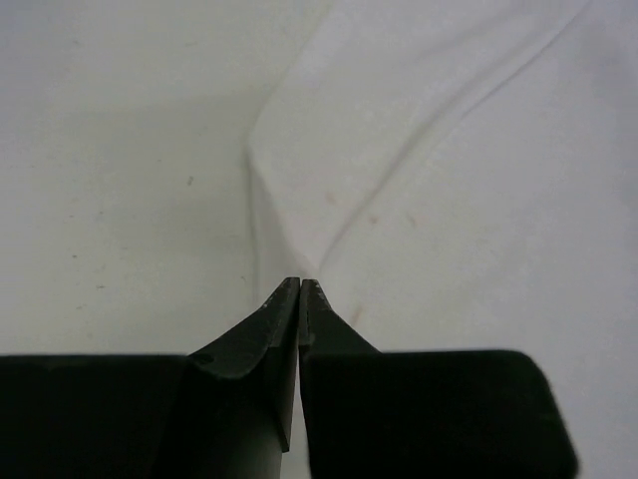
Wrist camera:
How far away does the point at x=466, y=82 sit from the point where this was shot? Tell me briefly.
=> 21.1 cm from the camera.
I'd like the distance from the camera to the point at x=83, y=317. Tell me briefly.
=> Approximately 21.3 cm.
How far away does the point at x=199, y=245 sit from the point where this was shot? Tell me briefly.
=> The depth is 21.2 cm.
Check the photo: how much farther is the point at x=614, y=406 than the point at x=299, y=460? Tell me briefly.
=> The point at x=614, y=406 is 10.6 cm farther back.
